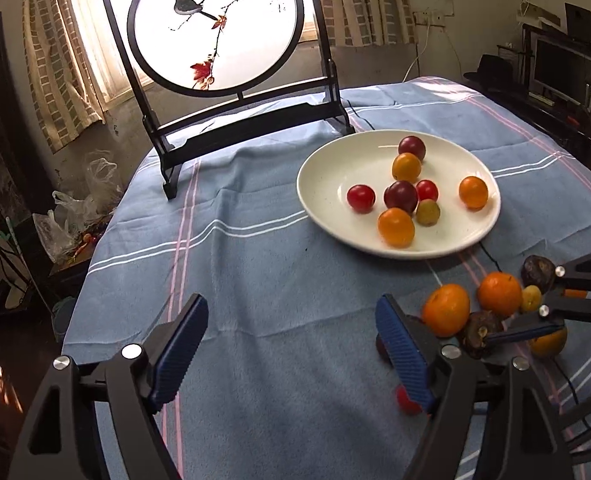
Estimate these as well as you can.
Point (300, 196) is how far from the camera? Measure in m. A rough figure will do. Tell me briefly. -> In camera coordinates, point (300, 196) has a depth of 0.29 meters.
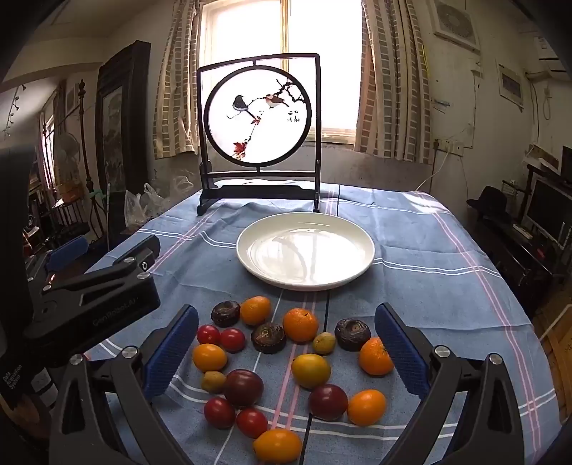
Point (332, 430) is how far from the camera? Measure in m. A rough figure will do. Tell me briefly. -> In camera coordinates, point (332, 430) has a depth of 0.15 meters.
